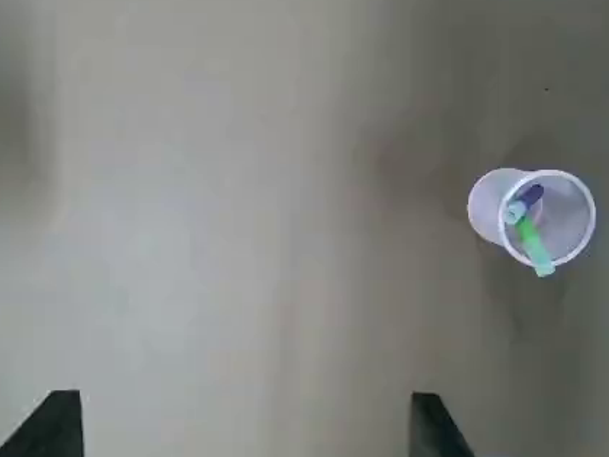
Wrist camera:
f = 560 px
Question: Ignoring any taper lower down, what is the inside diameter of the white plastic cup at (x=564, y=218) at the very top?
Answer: 3.2 inches

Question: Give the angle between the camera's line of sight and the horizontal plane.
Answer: 80 degrees

